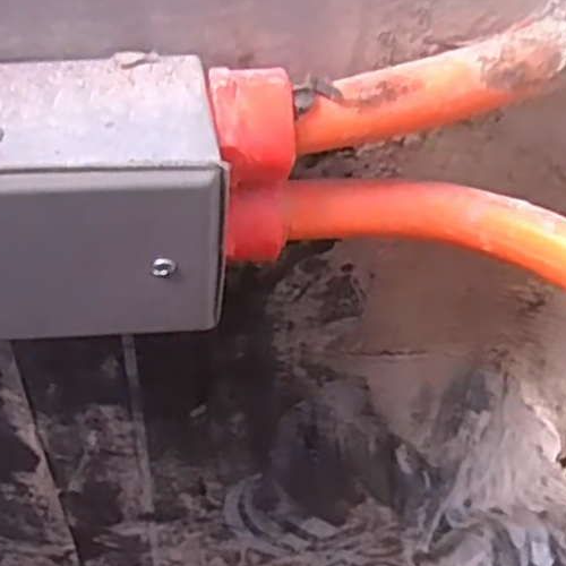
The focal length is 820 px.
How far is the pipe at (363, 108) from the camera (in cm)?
23.9
